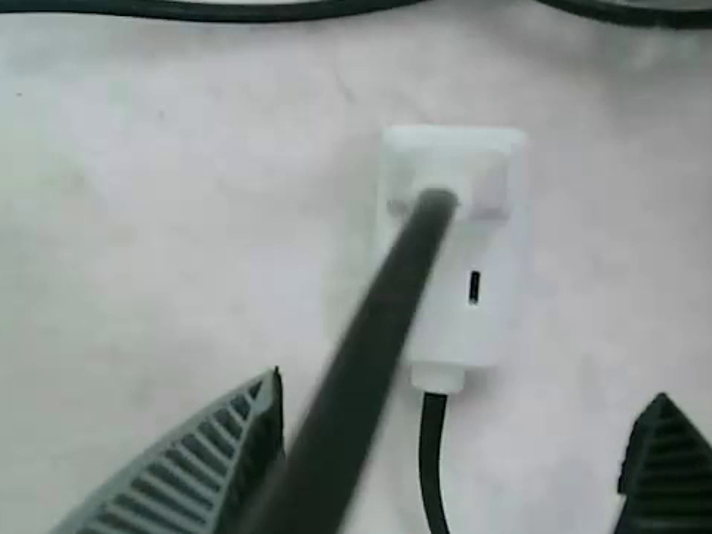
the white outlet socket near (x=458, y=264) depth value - 5.9 in
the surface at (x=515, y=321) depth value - 6.1 in
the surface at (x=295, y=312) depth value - 6.4 in
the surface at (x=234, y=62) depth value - 6.1 in
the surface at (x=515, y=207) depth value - 5.7 in
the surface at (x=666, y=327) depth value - 5.9 in
